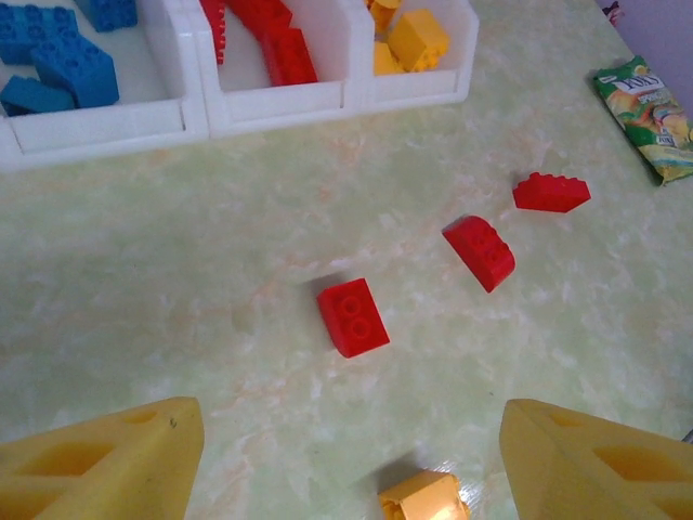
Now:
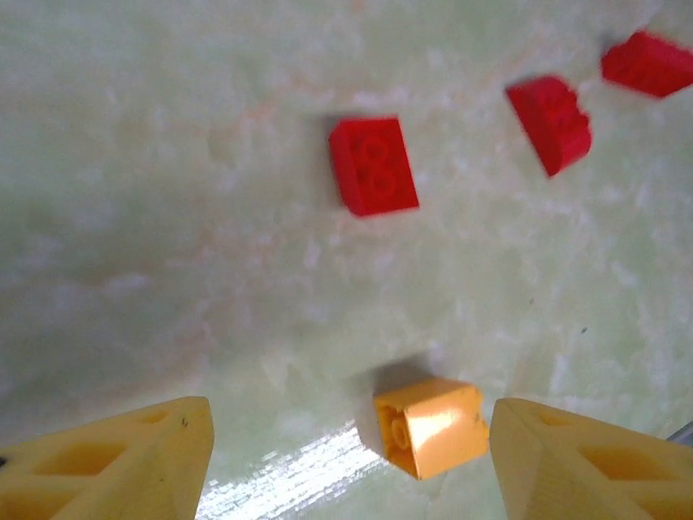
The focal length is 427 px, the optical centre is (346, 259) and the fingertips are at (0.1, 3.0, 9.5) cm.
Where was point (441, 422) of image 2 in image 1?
[430, 509]
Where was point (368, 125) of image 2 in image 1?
[343, 287]
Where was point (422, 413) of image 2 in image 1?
[415, 503]
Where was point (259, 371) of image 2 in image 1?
[288, 487]
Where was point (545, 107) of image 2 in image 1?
[473, 244]
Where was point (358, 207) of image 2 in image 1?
[345, 350]
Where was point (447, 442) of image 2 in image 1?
out of view
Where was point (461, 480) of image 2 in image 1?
out of view
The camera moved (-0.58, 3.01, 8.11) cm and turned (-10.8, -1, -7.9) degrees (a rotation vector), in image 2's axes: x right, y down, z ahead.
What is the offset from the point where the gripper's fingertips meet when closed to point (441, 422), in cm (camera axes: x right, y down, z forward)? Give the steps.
Same point in image 1: (430, 509)
Lens distortion: small
With the camera's turn undone = (430, 509) rotated by (10.8, 1, 7.9) degrees = (403, 420)
Parallax in x = 403 − 441 = -38 px
Pixels from centre = 403 − 346 = 57 px
Depth = (focal length × move right − pixels from centre × move ahead) ÷ parallax = (427 × (-0.58) − 57 × 8.11) ÷ (-38) = (-247.66 − 462.27) ÷ (-38) = -709.93 ÷ (-38) = 18.7 cm
Right of the camera = (x − centre x) × depth ÷ focal length = (441 − 346) × 18.7 ÷ 427 = 4.2 cm
Down from the camera = (y − centre y) × depth ÷ focal length = (422 − 259) × 18.7 ÷ 427 = 7.1 cm
Offset = (right, down, depth) − fingertips = (4.2, 7.1, 18.7) − (0.1, 3.0, 9.5) = (4.1, 4.1, 9.2) cm
Between the fingers? no
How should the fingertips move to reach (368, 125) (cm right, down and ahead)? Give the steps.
Same point in image 1: (343, 287)
Lens distortion: small
With the camera's turn undone = (343, 287) rotated by (10.8, 1, 7.9) degrees = (352, 206)
Parallax in y = 206 − 125 = 81 px
Pixels from centre = 206 − 259 = -53 px
Depth = (focal length × move down − pixels from centre × move ahead) ÷ parallax = (427 × 3.01 − (-53) × 8.11) ÷ 81 = (1285.27 − (-429.83)) ÷ 81 = 1715.1 ÷ 81 = 21.2 cm
Right of the camera = (x − centre x) × depth ÷ focal length = (368 − 346) × 21.2 ÷ 427 = 1.1 cm
Down from the camera = (y − centre y) × depth ÷ focal length = (125 − 259) × 21.2 ÷ 427 = -6.7 cm
Offset = (right, down, depth) − fingertips = (1.1, -6.7, 21.2) − (0.1, 3.0, 9.5) = (1.0, -9.7, 11.7) cm
Between the fingers? no
